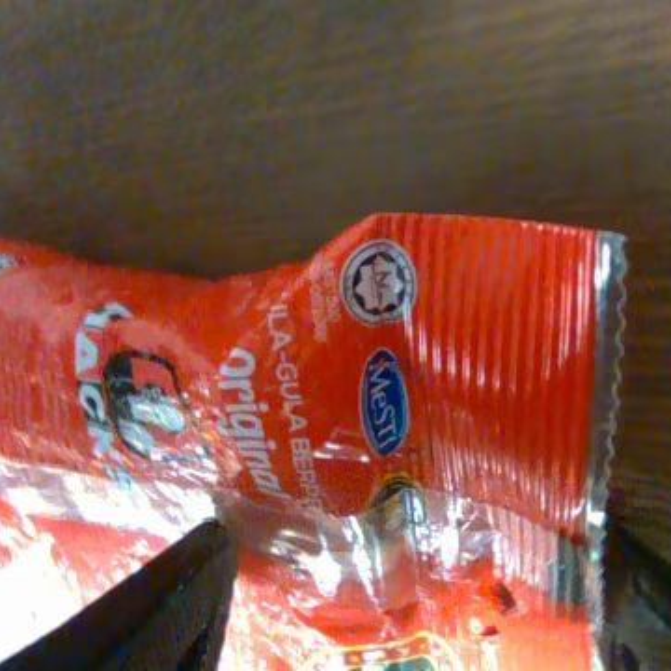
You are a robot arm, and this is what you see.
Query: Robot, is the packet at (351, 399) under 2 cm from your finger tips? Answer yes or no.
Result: no
